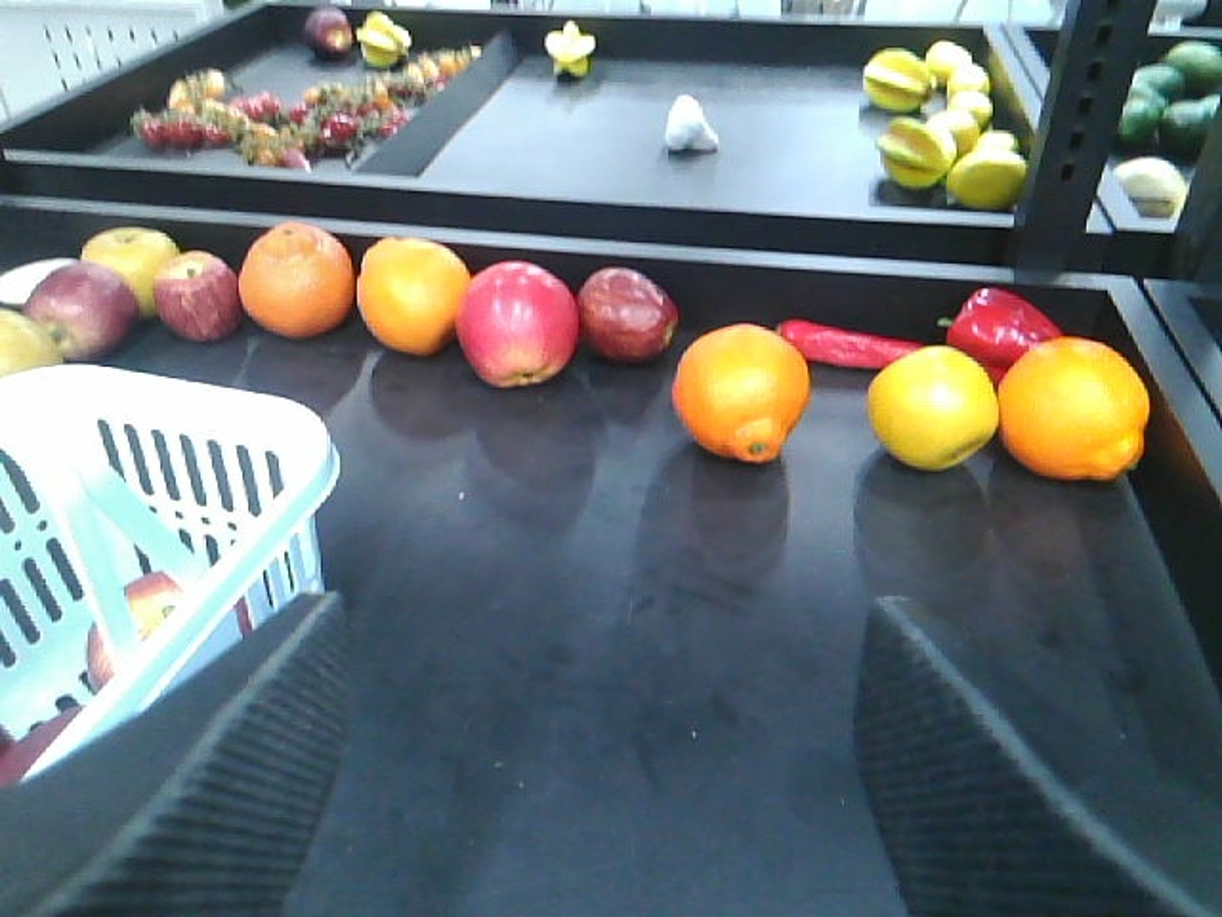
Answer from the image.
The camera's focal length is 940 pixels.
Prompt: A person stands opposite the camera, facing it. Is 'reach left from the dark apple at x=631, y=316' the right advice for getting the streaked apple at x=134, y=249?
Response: no

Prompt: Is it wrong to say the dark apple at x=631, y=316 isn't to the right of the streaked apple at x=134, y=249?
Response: yes

